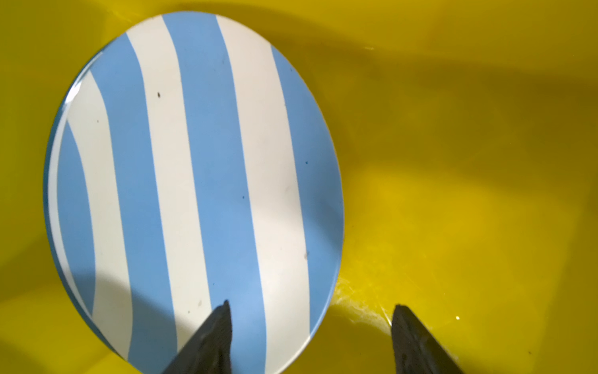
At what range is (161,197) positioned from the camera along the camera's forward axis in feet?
0.53

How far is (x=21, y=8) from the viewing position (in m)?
0.17

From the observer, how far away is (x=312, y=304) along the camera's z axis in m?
0.14

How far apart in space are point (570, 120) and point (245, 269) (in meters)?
0.18

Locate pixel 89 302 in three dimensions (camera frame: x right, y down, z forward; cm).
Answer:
(-14.0, 7.2, 19.1)

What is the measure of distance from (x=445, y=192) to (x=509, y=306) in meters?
0.07

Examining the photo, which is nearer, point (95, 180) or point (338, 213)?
point (338, 213)

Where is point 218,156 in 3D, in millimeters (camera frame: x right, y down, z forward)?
(-42, -15, 143)

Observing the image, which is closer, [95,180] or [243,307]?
[243,307]

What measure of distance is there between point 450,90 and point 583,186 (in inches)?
3.08

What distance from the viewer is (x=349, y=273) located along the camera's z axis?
0.570 feet

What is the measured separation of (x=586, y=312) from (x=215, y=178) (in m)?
0.18

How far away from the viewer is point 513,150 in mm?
138

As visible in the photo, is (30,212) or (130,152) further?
(30,212)

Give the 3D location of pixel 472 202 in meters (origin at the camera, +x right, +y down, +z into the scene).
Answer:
(0.097, 0.008, 0.147)

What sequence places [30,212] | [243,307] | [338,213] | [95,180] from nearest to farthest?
[338,213]
[243,307]
[95,180]
[30,212]

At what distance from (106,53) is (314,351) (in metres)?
0.22

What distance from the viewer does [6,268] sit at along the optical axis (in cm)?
20.4

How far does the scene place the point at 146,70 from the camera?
0.15 m

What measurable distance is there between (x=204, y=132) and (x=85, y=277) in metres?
0.13

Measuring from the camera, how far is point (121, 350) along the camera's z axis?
18.3 centimetres

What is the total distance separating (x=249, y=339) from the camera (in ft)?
0.49

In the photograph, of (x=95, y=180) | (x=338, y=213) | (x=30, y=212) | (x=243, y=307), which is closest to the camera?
(x=338, y=213)
